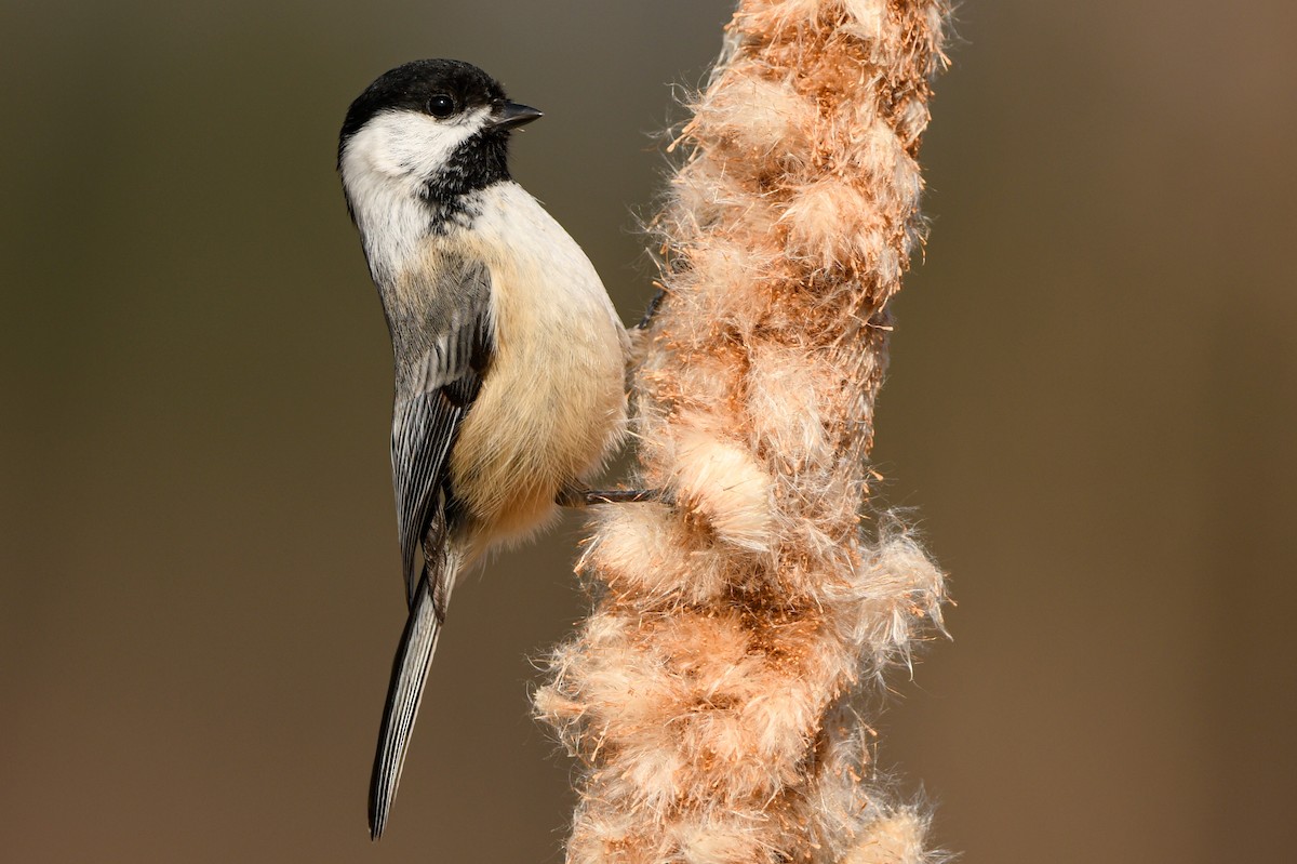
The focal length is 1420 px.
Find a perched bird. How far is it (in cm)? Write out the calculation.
Position in the image: (473, 345)
Edge pixels: (383, 825), (467, 66)
Size in the image = sqrt((467 - 383)^2 + (825 - 66)^2) = 764 px
Physical size: about 12.3 cm
Depth = focal length * physical size / size in the image = 1420 * 12.3 / 764 = 22.9 cm
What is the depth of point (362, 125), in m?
0.232
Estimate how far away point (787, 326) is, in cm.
16.7
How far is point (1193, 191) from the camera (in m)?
0.306
